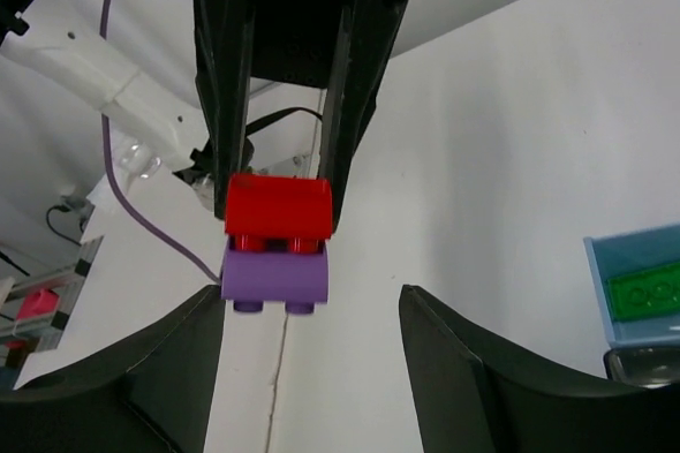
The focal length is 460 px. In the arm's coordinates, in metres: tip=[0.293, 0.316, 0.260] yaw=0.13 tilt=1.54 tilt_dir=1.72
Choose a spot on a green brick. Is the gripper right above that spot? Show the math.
Green brick: pixel (648, 289)
Where the gripper would land: (311, 297)
Offset right in the picture ≈ 0.124 m
Offset up in the picture ≈ 0.089 m
Picture right, in the arm's axes = (cos(yaw), sin(yaw)) = (cos(0.13), sin(0.13)) = (0.992, 0.130)
Picture up, in the arm's axes = (-sin(yaw), cos(yaw)) = (-0.130, 0.992)
Move = offset right * picture right + offset up * picture up = 0.124 * (0.992, 0.130) + 0.089 * (-0.130, 0.992) = (0.111, 0.104) m
Target = tip + move = (0.293, 0.316) + (0.111, 0.104) = (0.404, 0.420) m
Length of the move = sqrt(0.111^2 + 0.104^2) = 0.152 m
Lined up (within 0.02 m)? 0.152 >= 0.02, so no
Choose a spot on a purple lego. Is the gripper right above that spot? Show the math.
Purple lego: pixel (274, 276)
Where the gripper would land: (311, 297)
Offset right in the picture ≈ 0.002 m
Offset up in the picture ≈ -0.004 m
Picture right, in the arm's axes = (cos(yaw), sin(yaw)) = (cos(0.13), sin(0.13)) = (0.992, 0.130)
Picture up, in the arm's axes = (-sin(yaw), cos(yaw)) = (-0.130, 0.992)
Move = offset right * picture right + offset up * picture up = 0.002 * (0.992, 0.130) + (-0.004) * (-0.130, 0.992) = (0.003, -0.004) m
Target = tip + move = (0.293, 0.316) + (0.003, -0.004) = (0.296, 0.312) m
Length of the move = sqrt(0.003^2 + (-0.004)^2) = 0.005 m
Lined up (within 0.02 m)? 0.005 < 0.02, so yes
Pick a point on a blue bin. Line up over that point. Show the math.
Blue bin: pixel (634, 251)
Where the gripper would land: (311, 297)
Offset right in the picture ≈ 0.124 m
Offset up in the picture ≈ 0.105 m
Picture right, in the arm's axes = (cos(yaw), sin(yaw)) = (cos(0.13), sin(0.13)) = (0.992, 0.130)
Picture up, in the arm's axes = (-sin(yaw), cos(yaw)) = (-0.130, 0.992)
Move = offset right * picture right + offset up * picture up = 0.124 * (0.992, 0.130) + 0.105 * (-0.130, 0.992) = (0.109, 0.120) m
Target = tip + move = (0.293, 0.316) + (0.109, 0.120) = (0.402, 0.436) m
Length of the move = sqrt(0.109^2 + 0.120^2) = 0.162 m
Lined up to begin with (within 0.02 m)? 0.162 >= 0.02, so no
